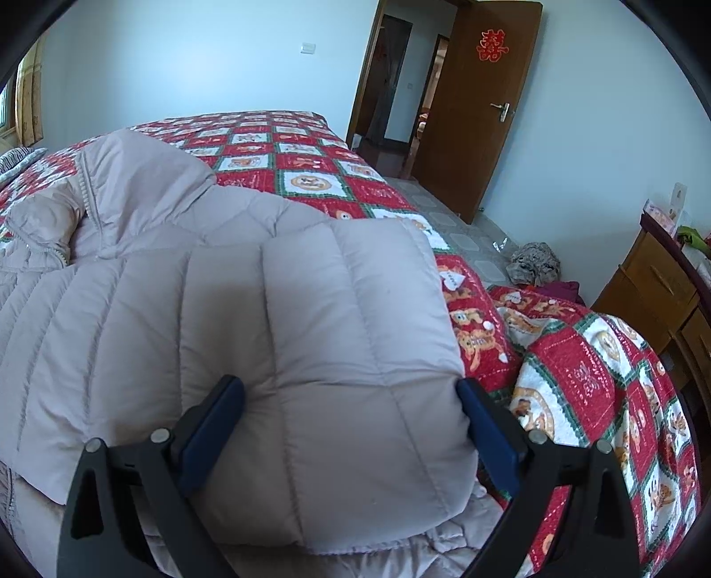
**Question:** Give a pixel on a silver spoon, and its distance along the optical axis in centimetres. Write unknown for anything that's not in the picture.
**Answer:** unknown

**Question:** Which has the larger depth value, the point at (326, 234) or the red checkered quilt at (302, 164)? Write unknown for anything that's not in the picture.
**Answer:** Of the point at (326, 234) and the red checkered quilt at (302, 164), the more distant from the viewpoint is the red checkered quilt at (302, 164).

**Question:** farther from camera: the point at (402, 134) or the point at (337, 496)?
**Answer:** For the point at (402, 134) versus the point at (337, 496), the deeper object is the point at (402, 134).

**Question:** Is the point at (220, 235) in front of the point at (381, 133), as seen from the camera? Write 1 for yes and 0 for no.
**Answer:** 1

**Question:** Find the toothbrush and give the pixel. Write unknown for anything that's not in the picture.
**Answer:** unknown

